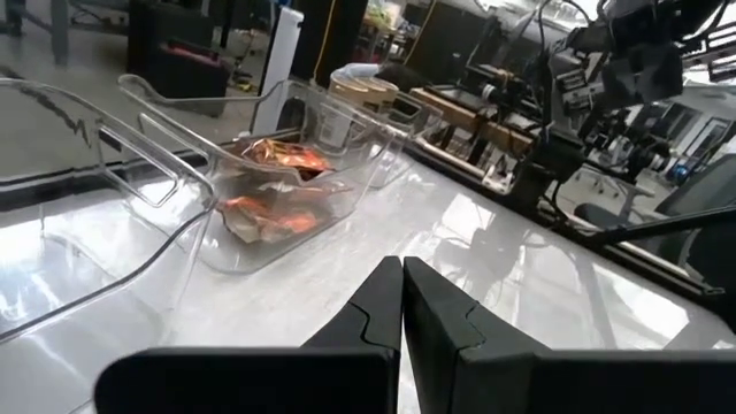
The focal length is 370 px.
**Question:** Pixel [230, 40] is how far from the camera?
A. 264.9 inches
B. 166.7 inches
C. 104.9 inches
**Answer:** B

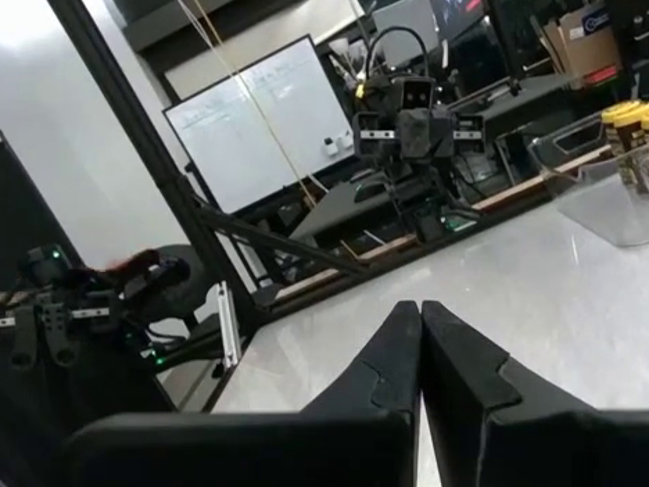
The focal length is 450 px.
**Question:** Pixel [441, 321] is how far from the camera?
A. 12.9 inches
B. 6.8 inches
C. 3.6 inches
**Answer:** C

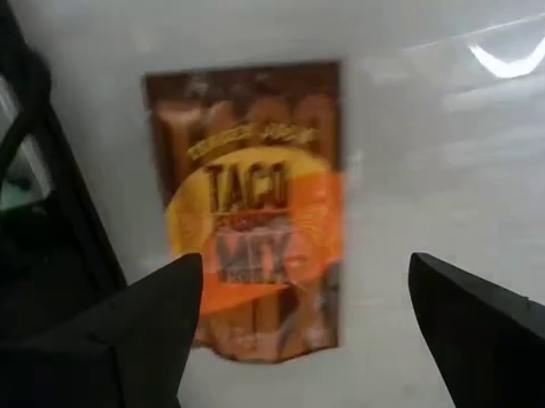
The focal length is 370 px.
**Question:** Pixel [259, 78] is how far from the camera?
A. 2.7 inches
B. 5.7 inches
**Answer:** B

